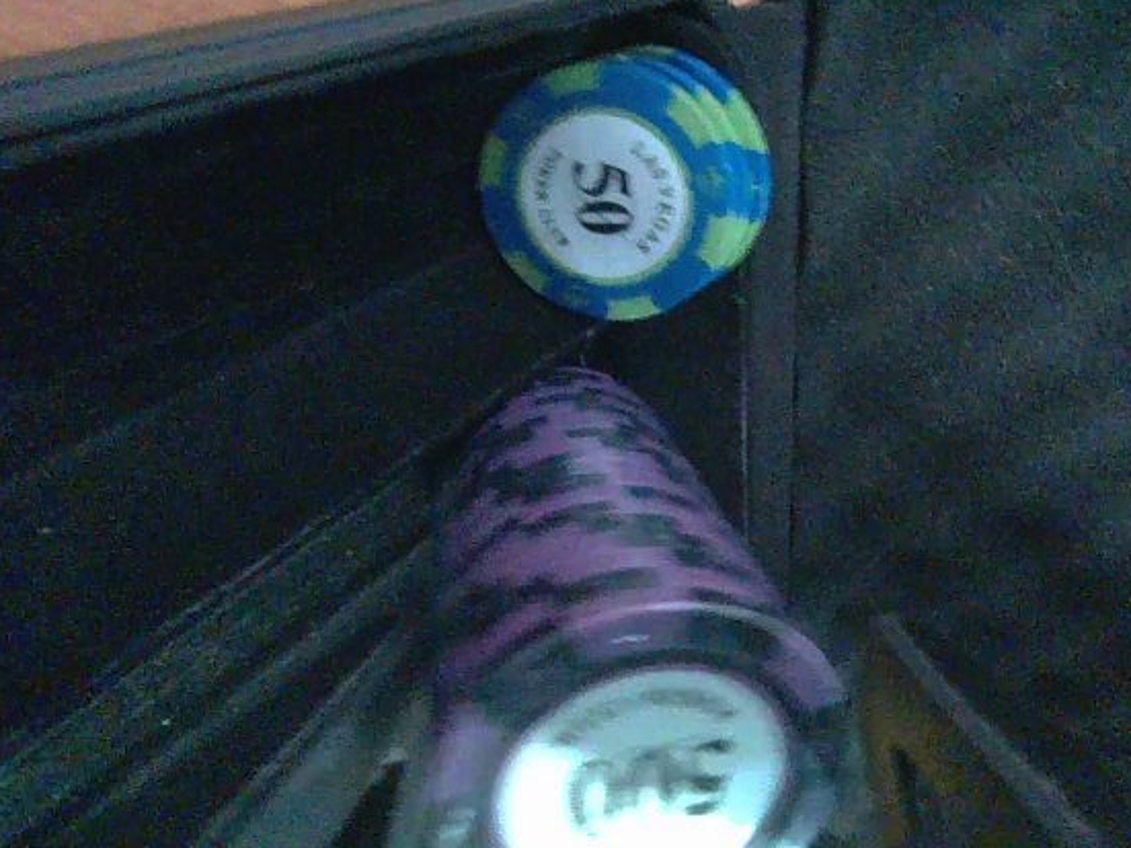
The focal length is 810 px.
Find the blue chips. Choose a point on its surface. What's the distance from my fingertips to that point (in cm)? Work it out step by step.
Where the fingertips would meet: at (651, 665), depth ≈ 9.5 cm
Blue chips: at (622, 187), depth ≈ 11.8 cm
Forward = object depth - fingertip depth = 11.8 - 9.5 = 2.3 cm
Right of the fingertips ≈ -0.4 cm
Down from the fingertips ≈ -6.2 cm
Distance = sqrt(forward^2 + right^2 + down^2) = sqrt(2.3^2 + (-0.4)^2 + (-6.2)^2) = 6.6 cm
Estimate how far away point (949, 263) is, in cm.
15.2
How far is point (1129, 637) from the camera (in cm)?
19.2
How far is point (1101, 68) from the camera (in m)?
0.13
